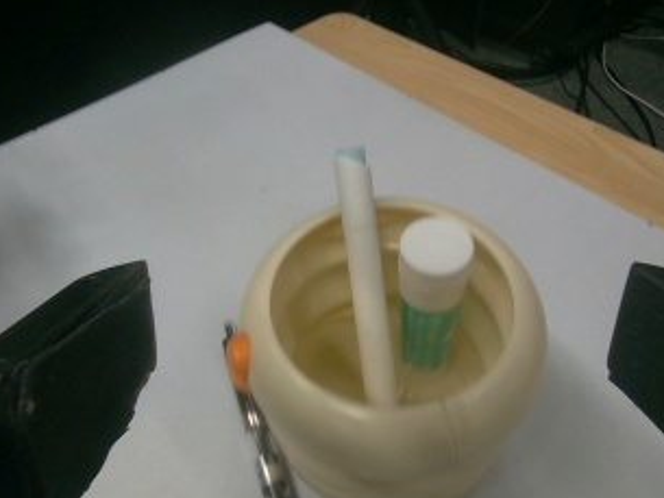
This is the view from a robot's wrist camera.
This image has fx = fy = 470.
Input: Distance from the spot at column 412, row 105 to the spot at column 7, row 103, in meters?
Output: 0.401 m
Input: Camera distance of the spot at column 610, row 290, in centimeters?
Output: 25.9 cm
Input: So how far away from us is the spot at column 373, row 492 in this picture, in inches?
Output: 5.9 in
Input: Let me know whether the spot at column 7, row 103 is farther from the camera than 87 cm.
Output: no
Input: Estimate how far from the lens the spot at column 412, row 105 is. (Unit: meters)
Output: 0.380 m
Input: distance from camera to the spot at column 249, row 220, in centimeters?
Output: 31.4 cm
